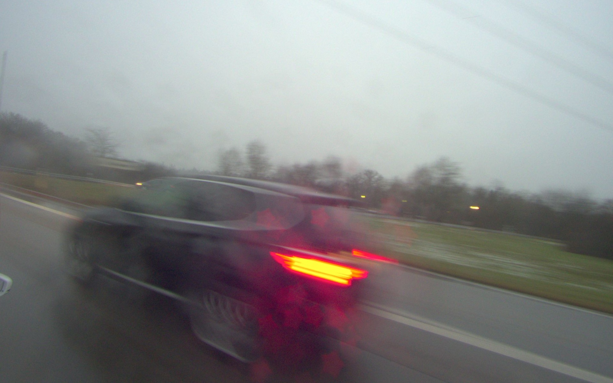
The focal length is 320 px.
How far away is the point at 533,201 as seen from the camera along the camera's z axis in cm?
5485

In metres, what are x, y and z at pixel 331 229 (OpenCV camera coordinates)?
(0.18, 0.22, 2.49)

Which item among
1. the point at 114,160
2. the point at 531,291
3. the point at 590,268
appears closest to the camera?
the point at 531,291

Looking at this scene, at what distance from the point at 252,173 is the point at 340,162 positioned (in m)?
15.3

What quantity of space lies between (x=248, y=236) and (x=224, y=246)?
0.78ft

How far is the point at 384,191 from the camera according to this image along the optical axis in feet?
211

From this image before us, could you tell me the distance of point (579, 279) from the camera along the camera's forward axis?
22065 millimetres

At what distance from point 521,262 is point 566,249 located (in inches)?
538

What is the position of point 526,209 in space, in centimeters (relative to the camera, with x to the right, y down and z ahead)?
(3866, 162, 5573)

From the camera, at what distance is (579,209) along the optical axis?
4681cm

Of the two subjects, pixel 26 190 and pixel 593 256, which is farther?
pixel 593 256

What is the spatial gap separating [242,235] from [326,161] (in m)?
53.8

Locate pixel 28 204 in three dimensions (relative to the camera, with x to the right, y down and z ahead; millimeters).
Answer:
(-10488, 154, 11831)

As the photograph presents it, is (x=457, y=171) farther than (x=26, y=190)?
Yes

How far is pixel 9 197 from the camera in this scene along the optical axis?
42.9 ft

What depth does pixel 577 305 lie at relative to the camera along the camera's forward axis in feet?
25.3

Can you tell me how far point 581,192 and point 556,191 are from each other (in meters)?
5.62

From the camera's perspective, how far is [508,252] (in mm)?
26198

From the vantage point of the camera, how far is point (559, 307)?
7.37 metres

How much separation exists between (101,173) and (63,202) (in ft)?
5.86

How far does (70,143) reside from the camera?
13038 mm

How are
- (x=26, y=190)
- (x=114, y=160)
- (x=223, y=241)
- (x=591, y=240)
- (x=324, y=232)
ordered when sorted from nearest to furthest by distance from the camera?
(x=324, y=232) < (x=223, y=241) < (x=114, y=160) < (x=26, y=190) < (x=591, y=240)

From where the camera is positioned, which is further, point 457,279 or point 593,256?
point 593,256
